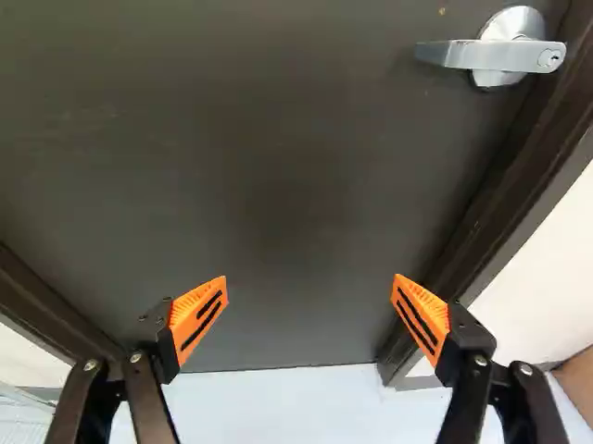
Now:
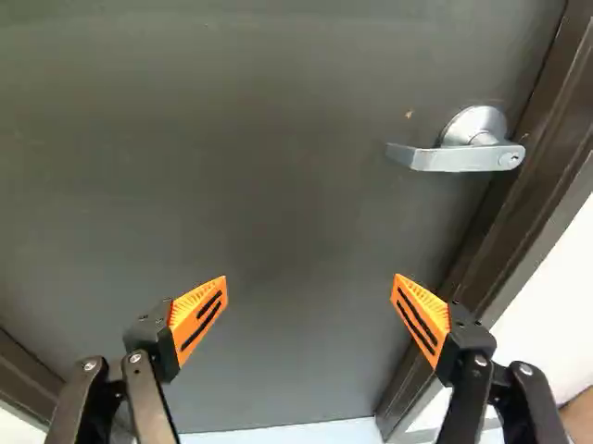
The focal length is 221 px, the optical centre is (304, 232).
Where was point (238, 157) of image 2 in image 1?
[253, 58]
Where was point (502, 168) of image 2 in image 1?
[541, 70]
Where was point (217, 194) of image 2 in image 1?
[229, 105]
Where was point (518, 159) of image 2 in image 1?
[558, 60]
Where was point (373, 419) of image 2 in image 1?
[375, 365]
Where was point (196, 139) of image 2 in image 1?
[208, 32]
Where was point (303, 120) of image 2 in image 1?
[326, 10]
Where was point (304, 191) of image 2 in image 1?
[322, 104]
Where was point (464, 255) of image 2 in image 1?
[485, 191]
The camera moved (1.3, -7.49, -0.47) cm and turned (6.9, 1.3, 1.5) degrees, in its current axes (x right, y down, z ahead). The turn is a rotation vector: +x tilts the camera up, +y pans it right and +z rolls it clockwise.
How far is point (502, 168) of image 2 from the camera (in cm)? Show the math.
Match in image 1: (541, 70)
Lens distortion: too large to triangulate
Estimated depth ~ 24.2 cm
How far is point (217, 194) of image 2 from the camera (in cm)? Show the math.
Match in image 1: (229, 105)
Lens distortion: small
Without the rotation = (229, 105) rotated by (-6.9, -1.3, -1.5) degrees = (225, 139)
Disparity in y = 139 - 194 = -55 px
Pixels from centre = 139 - 232 = -93 px
Depth = (focal length * move down - pixels from centre * move ahead) / disparity = (221 * (-7.49) - (-93) * (-0.47)) / (-55) = (-1655.29 - 43.71) / (-55) = -1699 / (-55) = 30.9 cm
